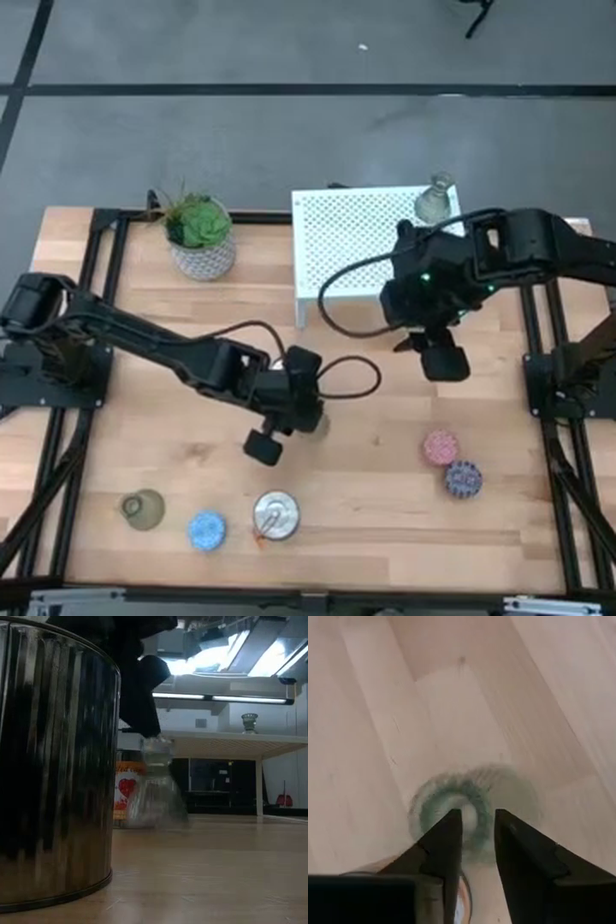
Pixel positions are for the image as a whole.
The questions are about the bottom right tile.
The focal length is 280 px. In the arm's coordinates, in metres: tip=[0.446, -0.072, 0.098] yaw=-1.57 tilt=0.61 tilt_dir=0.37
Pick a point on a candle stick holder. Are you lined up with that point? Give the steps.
Candle stick holder: pixel (473, 806)
Where the gripper would land if lowered straight down: (499, 826)
Offset right in the image ≈ -0.019 m
Offset up in the image ≈ 0.016 m
Image right, in the arm's axes = (cos(yaw), sin(yaw)) = (cos(-1.57), sin(-1.57)) = (0.001, -1.000)
Image up, in the arm's axes = (-sin(yaw), cos(yaw)) = (1.000, 0.001)
Move = offset right × image right + offset up × image up = -0.019 × (0.001, -1.000) + 0.016 × (1.000, 0.001) = (0.016, 0.019) m
Target = tip + move = (0.446, -0.072) + (0.016, 0.019) = (0.462, -0.053) m
Length of the move = √(0.016² + 0.019²) = 0.025 m
Lined up (within 0.02 m)? 0.025 ≥ 0.02, so no
